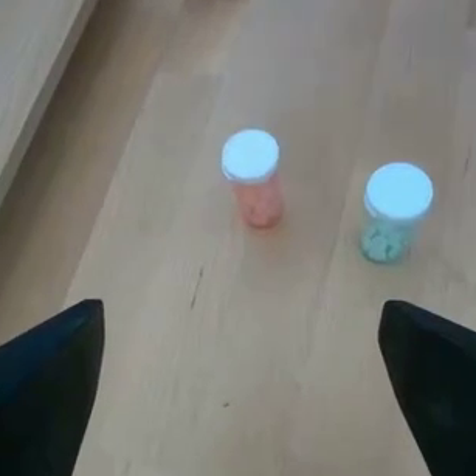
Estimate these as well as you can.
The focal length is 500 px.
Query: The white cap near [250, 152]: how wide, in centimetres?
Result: approximately 2.6 centimetres
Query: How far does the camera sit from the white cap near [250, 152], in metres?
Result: approximately 0.232 metres
